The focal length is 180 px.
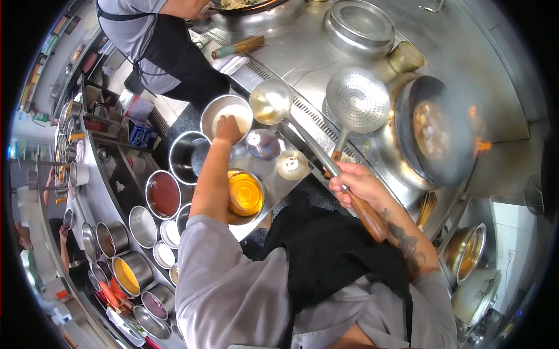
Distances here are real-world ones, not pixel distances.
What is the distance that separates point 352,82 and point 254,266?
0.702 metres

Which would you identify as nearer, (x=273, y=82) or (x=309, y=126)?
(x=273, y=82)

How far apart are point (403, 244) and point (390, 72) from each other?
79.4 cm

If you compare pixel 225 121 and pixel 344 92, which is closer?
pixel 225 121

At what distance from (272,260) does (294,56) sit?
779 millimetres

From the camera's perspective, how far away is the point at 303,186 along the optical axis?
142.5 cm

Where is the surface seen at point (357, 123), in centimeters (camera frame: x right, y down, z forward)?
(29.2, -20.7, 61.6)

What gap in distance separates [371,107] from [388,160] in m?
0.227

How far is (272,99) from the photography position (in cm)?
52.7

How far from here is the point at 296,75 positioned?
67.4cm

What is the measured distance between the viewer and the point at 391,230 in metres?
0.293

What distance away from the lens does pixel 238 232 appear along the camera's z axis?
0.644 meters

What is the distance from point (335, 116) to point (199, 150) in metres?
0.523

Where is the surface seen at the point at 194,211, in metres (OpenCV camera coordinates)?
(-0.184, 0.072, 0.341)

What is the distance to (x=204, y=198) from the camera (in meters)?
0.358

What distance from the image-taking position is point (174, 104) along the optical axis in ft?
4.651

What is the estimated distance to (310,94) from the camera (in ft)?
2.229

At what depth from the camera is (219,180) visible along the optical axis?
39.5 centimetres

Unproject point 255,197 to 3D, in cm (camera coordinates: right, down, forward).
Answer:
(-9.6, 7.2, 64.5)

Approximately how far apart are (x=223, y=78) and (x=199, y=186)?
63.4cm
